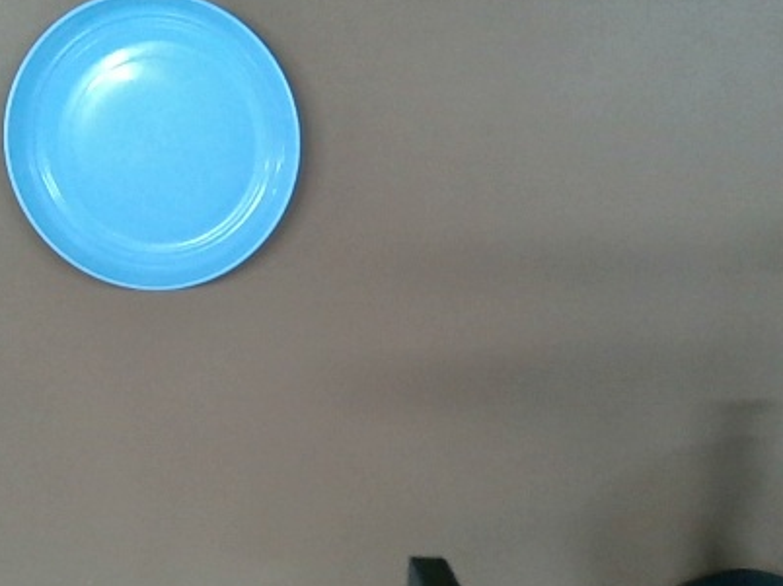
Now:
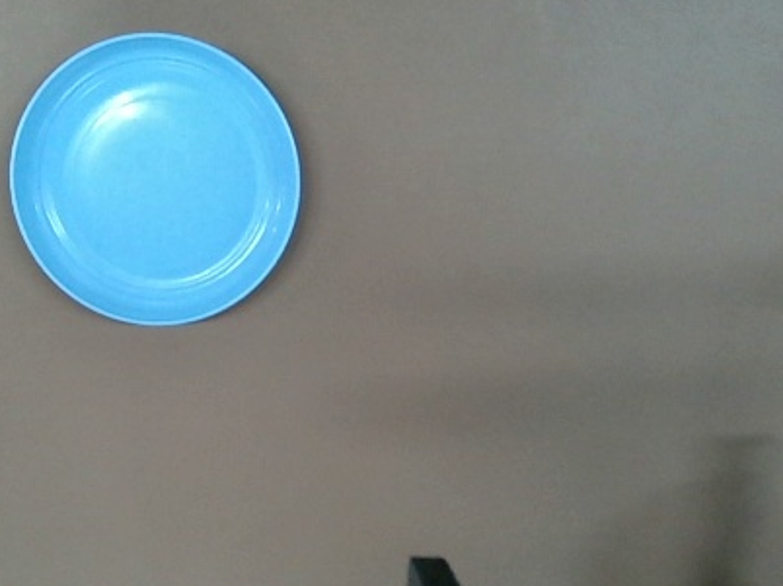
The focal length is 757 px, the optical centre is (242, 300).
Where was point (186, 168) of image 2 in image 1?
[183, 129]
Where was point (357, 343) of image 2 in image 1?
[357, 308]
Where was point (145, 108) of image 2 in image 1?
[141, 67]
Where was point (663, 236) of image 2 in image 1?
[668, 199]
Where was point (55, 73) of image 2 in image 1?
[49, 31]
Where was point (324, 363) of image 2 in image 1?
[324, 328]
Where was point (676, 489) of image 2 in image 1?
[677, 454]
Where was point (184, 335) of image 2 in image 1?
[182, 300]
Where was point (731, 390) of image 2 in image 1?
[734, 355]
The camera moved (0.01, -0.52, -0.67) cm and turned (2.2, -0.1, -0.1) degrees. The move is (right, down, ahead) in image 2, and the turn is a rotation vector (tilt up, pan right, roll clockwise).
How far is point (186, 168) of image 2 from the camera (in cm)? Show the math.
Match in image 1: (183, 129)
Lens distortion: small
Without the rotation = (183, 129) rotated by (-2.2, 0.1, 0.1) degrees = (185, 159)
Parallax in y = 159 − 168 = -9 px, too small to triangulate
Depth ≈ 52.8 cm
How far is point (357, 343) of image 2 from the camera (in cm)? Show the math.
Match in image 1: (357, 308)
Lens distortion: small
Without the rotation = (357, 308) rotated by (-2.2, 0.1, 0.1) degrees = (358, 337)
Parallax in y = 337 − 343 = -6 px, too small to triangulate
Depth ≈ 55.8 cm
